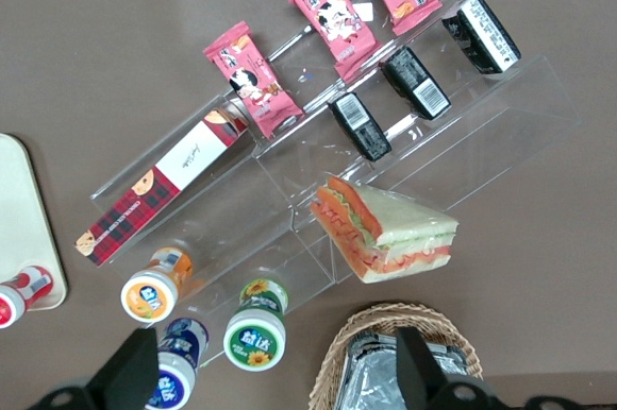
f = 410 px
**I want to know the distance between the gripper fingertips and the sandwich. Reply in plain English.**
The distance from the fingertips to the sandwich is 17.0 cm.

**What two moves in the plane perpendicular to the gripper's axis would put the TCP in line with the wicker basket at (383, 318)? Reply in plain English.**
To center the wicker basket at (383, 318) on the tool axis, the gripper moves 10.9 cm right and 16.4 cm down.

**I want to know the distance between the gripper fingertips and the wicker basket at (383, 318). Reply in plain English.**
The distance from the fingertips to the wicker basket is 41.8 cm.

